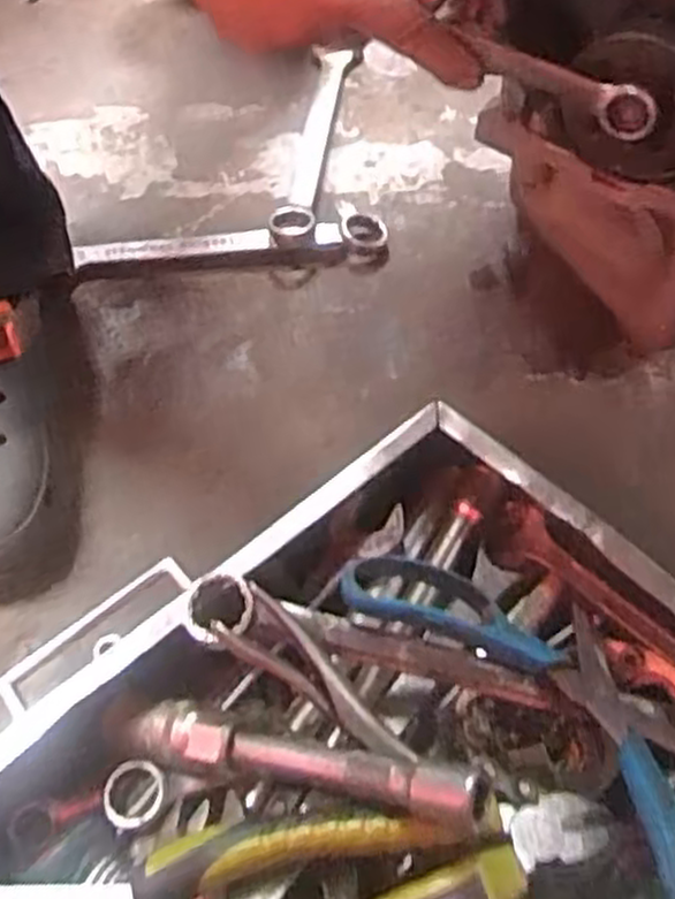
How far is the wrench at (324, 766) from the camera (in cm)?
35.6
